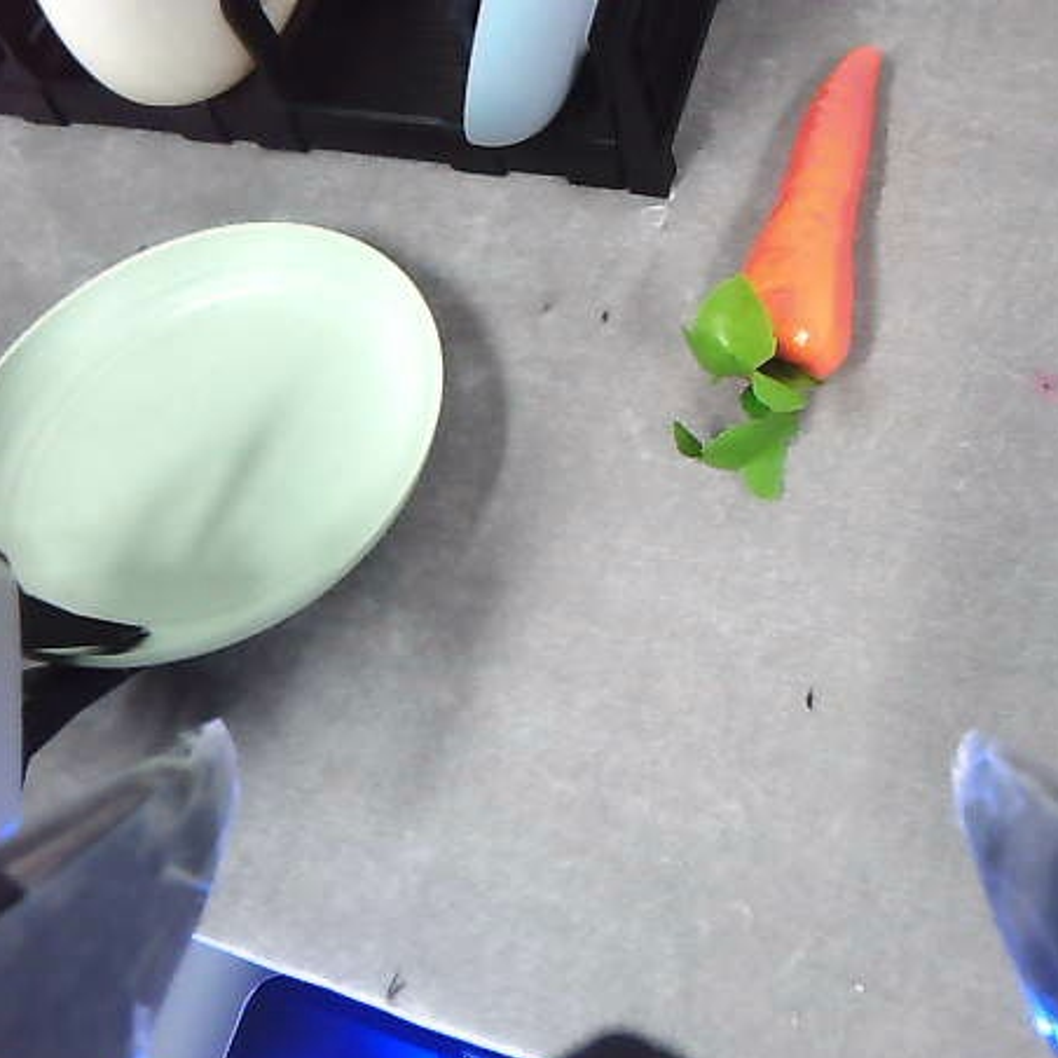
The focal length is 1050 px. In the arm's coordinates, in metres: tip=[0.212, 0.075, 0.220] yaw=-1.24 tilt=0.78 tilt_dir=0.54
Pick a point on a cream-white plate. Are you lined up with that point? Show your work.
Cream-white plate: pixel (153, 47)
Going straight down, the gripper lands at: (731, 897)
Gap right in the picture ~ -0.186 m
Gap up in the picture ~ 0.280 m
Picture right, in the arm's axes = (cos(yaw), sin(yaw)) = (cos(-1.24), sin(-1.24)) = (0.325, -0.946)
Picture up, in the arm's axes = (-sin(yaw), cos(yaw)) = (0.946, 0.325)
Move = gap right * picture right + gap up * picture up = -0.186 * (0.325, -0.946) + 0.280 * (0.946, 0.325) = (0.204, 0.267) m
Goal = tip + move = (0.212, 0.075) + (0.204, 0.267) = (0.416, 0.342) m
Length of the move = sqrt(0.204**2 + 0.267**2) = 0.336 m
Lined up (within 0.02 m)? 0.336 >= 0.02, so no
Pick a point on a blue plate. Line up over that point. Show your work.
Blue plate: pixel (520, 57)
Going straight down, the gripper lands at: (731, 897)
Gap right in the picture ~ -0.045 m
Gap up in the picture ~ 0.229 m
Picture right, in the arm's axes = (cos(yaw), sin(yaw)) = (cos(-1.24), sin(-1.24)) = (0.325, -0.946)
Picture up, in the arm's axes = (-sin(yaw), cos(yaw)) = (0.946, 0.325)
Move = gap right * picture right + gap up * picture up = -0.045 * (0.325, -0.946) + 0.229 * (0.946, 0.325) = (0.202, 0.117) m
Goal = tip + move = (0.212, 0.075) + (0.202, 0.117) = (0.414, 0.192) m
Length of the move = sqrt(0.202**2 + 0.117**2) = 0.233 m
Lined up before the move (within 0.02 m)? 0.233 >= 0.02, so no
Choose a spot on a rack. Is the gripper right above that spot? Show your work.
Rack: pixel (378, 106)
Going straight down, the gripper lands at: (731, 897)
Gap right in the picture ~ -0.132 m
Gap up in the picture ~ 0.306 m
Picture right, in the arm's axes = (cos(yaw), sin(yaw)) = (cos(-1.24), sin(-1.24)) = (0.325, -0.946)
Picture up, in the arm's axes = (-sin(yaw), cos(yaw)) = (0.946, 0.325)
Move = gap right * picture right + gap up * picture up = -0.132 * (0.325, -0.946) + 0.306 * (0.946, 0.325) = (0.247, 0.224) m
Goal = tip + move = (0.212, 0.075) + (0.247, 0.224) = (0.459, 0.299) m
Length of the move = sqrt(0.247**2 + 0.224**2) = 0.333 m
Lined up (within 0.02 m)? 0.333 >= 0.02, so no
